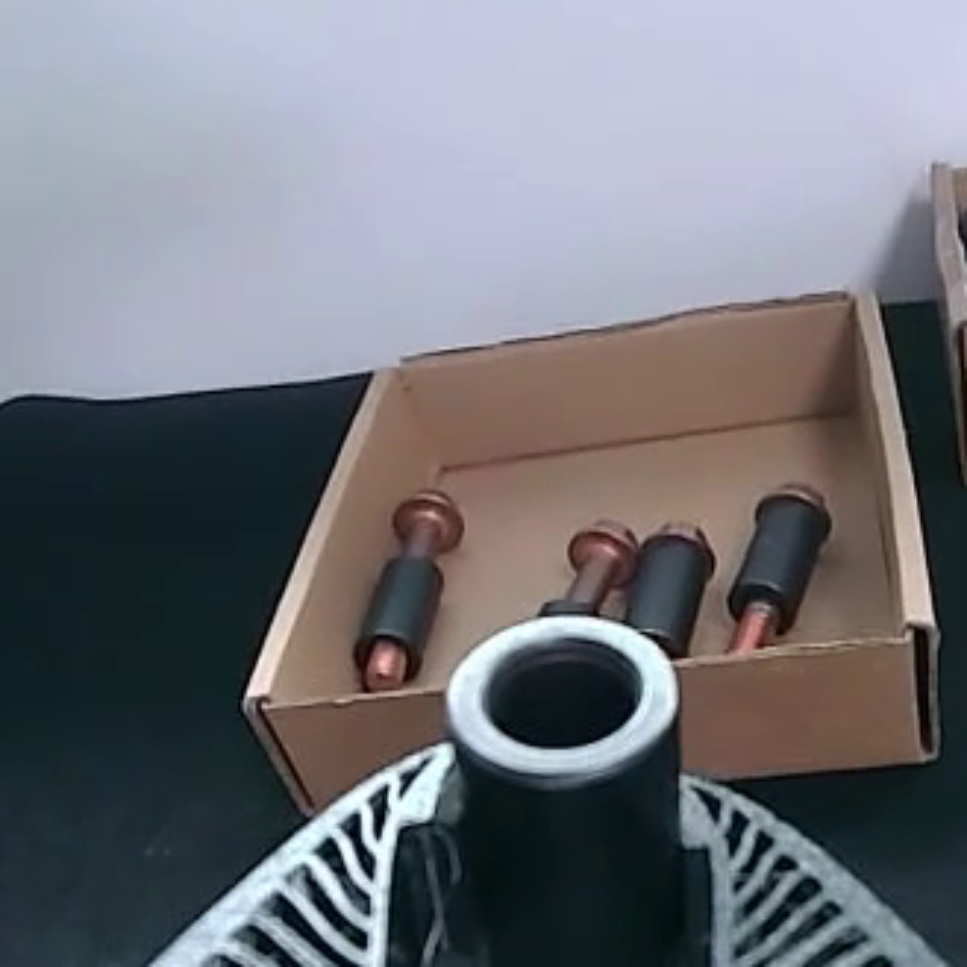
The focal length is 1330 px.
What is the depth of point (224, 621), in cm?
40.2
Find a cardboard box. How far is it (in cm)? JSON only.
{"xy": [812, 715], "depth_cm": 29.3}
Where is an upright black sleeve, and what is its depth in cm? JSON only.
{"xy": [568, 883], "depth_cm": 11.7}
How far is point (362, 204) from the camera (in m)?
0.464
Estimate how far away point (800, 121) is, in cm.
43.3
